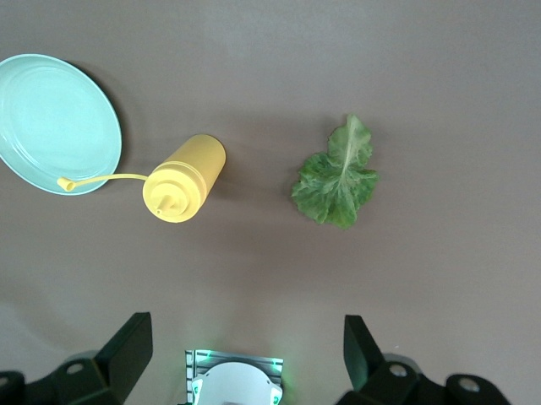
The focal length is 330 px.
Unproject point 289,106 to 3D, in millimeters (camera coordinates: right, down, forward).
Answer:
(23, -136, 455)

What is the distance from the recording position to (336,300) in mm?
587

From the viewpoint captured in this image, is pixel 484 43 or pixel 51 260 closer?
pixel 484 43

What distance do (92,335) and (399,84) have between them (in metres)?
0.718

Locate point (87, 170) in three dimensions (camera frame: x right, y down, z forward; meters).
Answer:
(-0.286, -0.051, 0.502)

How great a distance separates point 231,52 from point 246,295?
40.2 centimetres

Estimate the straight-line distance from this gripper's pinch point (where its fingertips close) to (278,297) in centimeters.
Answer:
44.2

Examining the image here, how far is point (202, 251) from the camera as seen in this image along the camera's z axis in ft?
1.836

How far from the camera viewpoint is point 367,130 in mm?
445

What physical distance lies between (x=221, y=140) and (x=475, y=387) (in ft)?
1.425

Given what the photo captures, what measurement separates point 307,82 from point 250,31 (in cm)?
9.7

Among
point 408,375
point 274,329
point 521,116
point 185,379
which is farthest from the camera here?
point 185,379

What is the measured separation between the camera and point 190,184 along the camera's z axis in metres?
0.333

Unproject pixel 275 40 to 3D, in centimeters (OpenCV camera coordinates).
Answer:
(0.3, -21.3, 42.2)

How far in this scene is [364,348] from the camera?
0.119m

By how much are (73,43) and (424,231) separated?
0.582m

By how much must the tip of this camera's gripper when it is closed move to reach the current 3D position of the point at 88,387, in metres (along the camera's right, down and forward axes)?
(-0.044, -0.005, -0.067)

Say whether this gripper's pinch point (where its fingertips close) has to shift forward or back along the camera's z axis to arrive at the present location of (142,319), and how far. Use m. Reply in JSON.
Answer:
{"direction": "back", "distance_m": 0.021}

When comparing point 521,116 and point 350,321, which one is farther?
point 521,116

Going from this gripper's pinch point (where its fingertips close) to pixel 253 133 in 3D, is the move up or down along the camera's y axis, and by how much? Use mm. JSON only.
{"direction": "up", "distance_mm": 162}

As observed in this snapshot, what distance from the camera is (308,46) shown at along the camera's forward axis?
1.387 ft

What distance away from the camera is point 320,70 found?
434 millimetres

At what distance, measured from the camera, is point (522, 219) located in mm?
503

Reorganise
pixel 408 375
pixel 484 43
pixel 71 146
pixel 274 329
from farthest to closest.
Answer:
pixel 274 329, pixel 71 146, pixel 484 43, pixel 408 375

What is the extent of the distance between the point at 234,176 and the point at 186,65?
0.169 m

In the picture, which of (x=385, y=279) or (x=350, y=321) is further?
(x=385, y=279)

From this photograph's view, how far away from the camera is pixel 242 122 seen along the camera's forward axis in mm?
468
